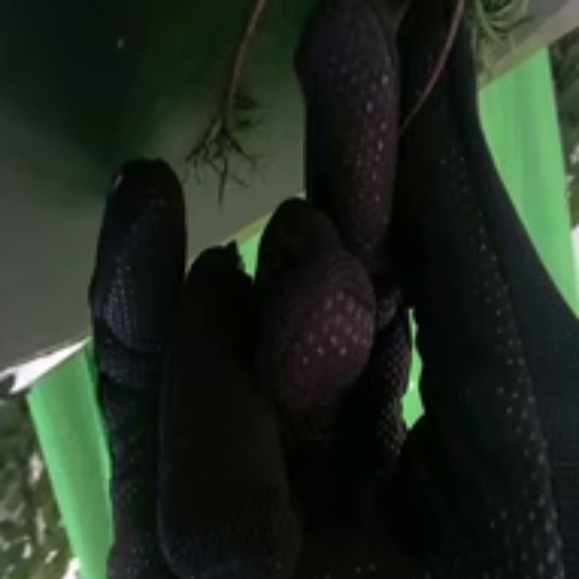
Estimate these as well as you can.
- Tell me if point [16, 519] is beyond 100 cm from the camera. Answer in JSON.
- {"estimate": true}
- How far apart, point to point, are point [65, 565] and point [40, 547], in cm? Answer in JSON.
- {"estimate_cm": 20.2}
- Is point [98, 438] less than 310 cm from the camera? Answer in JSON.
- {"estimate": true}
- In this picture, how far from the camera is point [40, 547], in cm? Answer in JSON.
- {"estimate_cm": 260.0}
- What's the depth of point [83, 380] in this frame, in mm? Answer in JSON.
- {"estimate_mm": 1267}
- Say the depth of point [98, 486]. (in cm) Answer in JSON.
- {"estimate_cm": 126.9}
